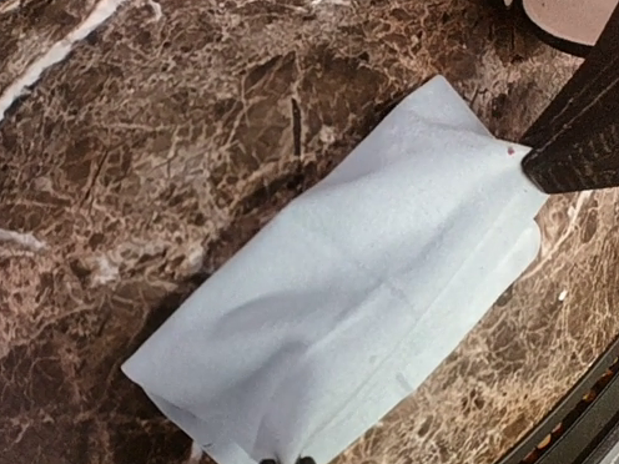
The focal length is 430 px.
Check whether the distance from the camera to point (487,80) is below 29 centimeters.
Yes
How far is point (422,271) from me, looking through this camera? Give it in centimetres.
10.6 centimeters
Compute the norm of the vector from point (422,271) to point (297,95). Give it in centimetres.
6.1 centimeters
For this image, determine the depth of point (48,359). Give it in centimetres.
10.2 centimeters
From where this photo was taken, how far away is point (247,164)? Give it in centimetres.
11.8 centimeters
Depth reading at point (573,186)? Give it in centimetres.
10.5 centimeters
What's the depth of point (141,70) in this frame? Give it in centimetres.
11.0 centimeters
